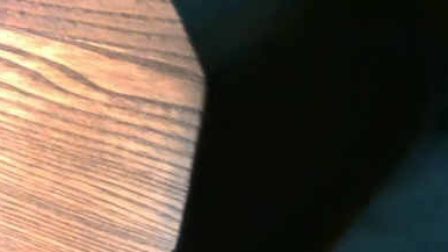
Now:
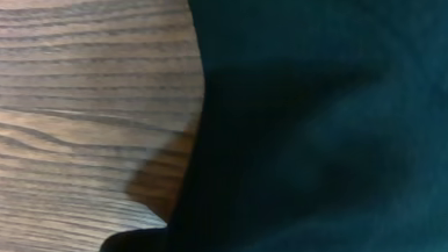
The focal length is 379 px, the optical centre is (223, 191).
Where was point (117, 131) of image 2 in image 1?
[166, 83]
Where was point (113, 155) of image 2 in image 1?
[159, 113]
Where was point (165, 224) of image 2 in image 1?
hidden
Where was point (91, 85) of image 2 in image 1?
[139, 12]
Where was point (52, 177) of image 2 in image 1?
[82, 129]
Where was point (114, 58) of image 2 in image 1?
out of view
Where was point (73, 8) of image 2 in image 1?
out of view
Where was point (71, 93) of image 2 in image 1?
[113, 21]
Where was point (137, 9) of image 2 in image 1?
out of view
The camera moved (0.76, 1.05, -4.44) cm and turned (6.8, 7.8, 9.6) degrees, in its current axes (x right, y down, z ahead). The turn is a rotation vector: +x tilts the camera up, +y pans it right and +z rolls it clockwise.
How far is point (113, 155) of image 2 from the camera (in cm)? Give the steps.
Same point in image 1: (159, 113)
Lens distortion: small
Without the rotation = (159, 113) rotated by (-6.8, -7.8, -9.6) degrees = (97, 173)
Disparity in y = 173 − 155 = 18 px
Pixels from centre = 173 − 191 = -18 px
Depth = (focal length × move down − pixels from centre × move ahead) ÷ disparity = (379 × 1.05 − (-18) × (-4.44)) ÷ 18 = (397.95 − 79.92) ÷ 18 = 318.03 ÷ 18 = 17.7 cm
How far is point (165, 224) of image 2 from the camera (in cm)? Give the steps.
Same point in image 1: hidden, so can't triangulate
Estimated depth ≈ 18.4 cm
